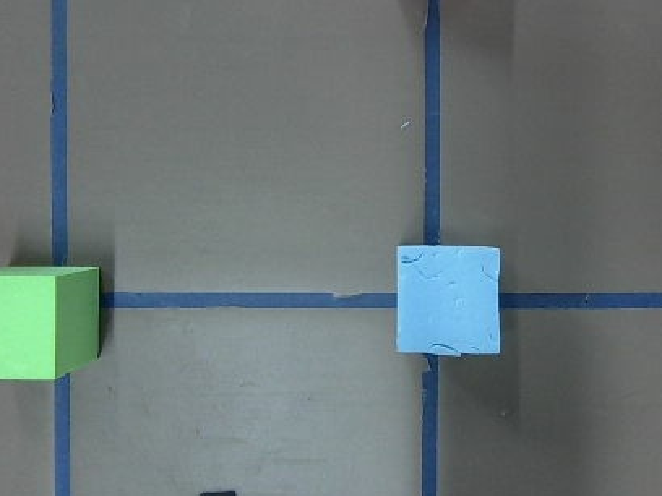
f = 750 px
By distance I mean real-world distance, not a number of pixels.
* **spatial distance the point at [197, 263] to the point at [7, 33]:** 19.3 cm.
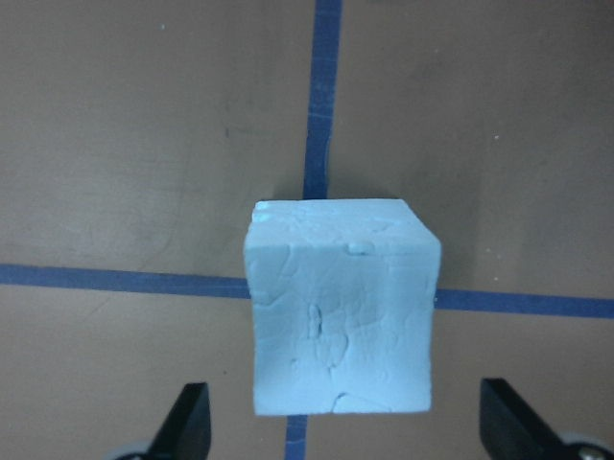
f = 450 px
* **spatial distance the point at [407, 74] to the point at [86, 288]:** 16.2 cm.
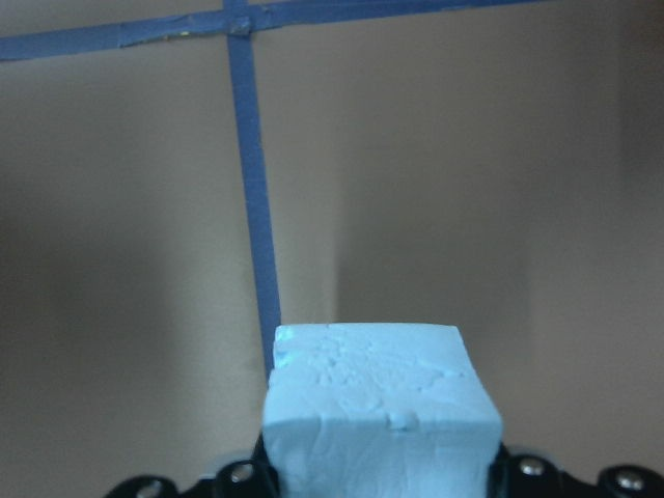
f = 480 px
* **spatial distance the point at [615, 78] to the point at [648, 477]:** 15.6 cm.
